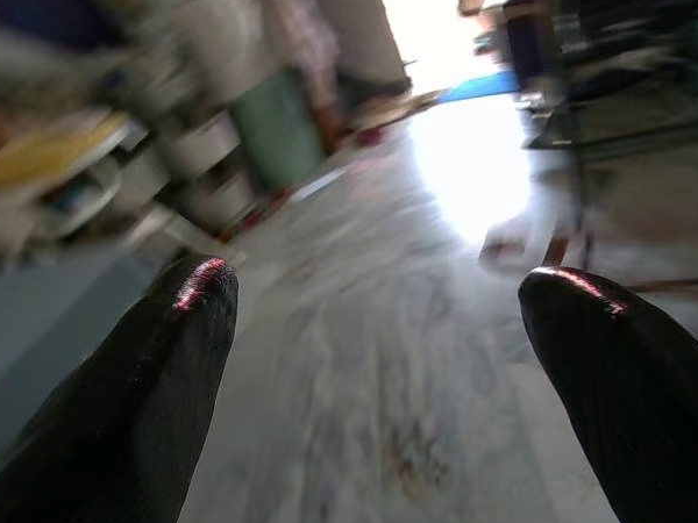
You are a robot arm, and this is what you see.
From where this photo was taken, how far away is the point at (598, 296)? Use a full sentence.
In camera coordinates, the point at (598, 296) has a depth of 8.0 centimeters.
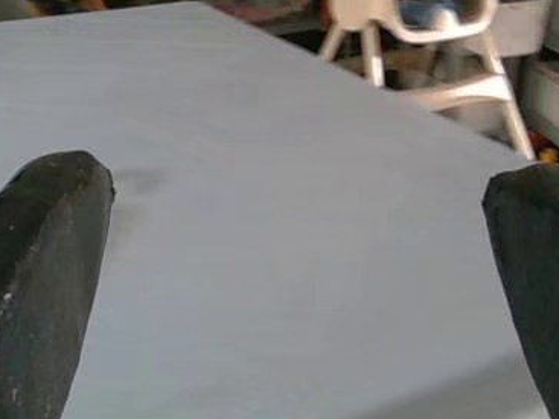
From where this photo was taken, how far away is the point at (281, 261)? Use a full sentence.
In camera coordinates, the point at (281, 261) has a depth of 33.3 centimeters.
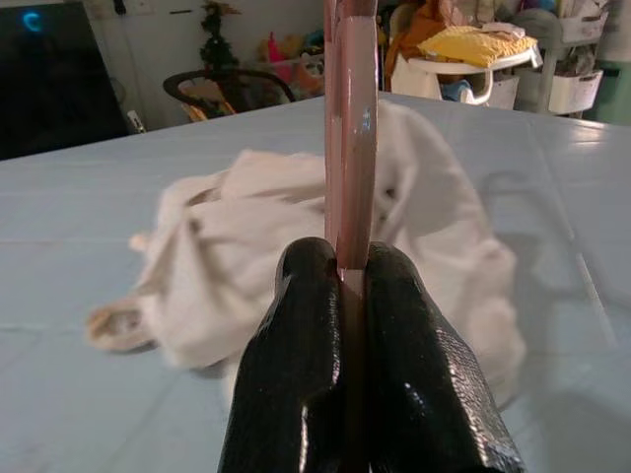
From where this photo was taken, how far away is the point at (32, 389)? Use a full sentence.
In camera coordinates, the point at (32, 389) has a depth of 23.2 centimeters.
